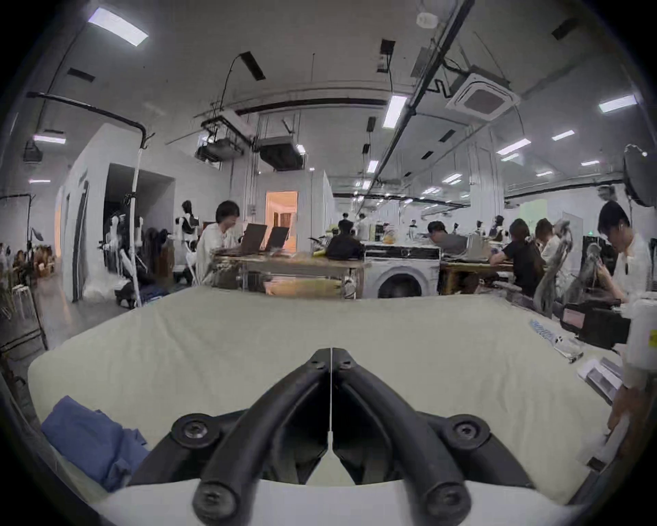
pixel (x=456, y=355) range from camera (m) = 0.4
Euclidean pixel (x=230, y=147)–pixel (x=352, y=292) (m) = 5.3
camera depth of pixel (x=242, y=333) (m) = 0.6
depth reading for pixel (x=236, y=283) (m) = 1.5
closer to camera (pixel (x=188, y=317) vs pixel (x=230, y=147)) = pixel (x=188, y=317)
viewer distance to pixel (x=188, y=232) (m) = 2.9
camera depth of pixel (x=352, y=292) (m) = 1.4
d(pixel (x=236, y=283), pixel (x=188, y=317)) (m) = 0.9
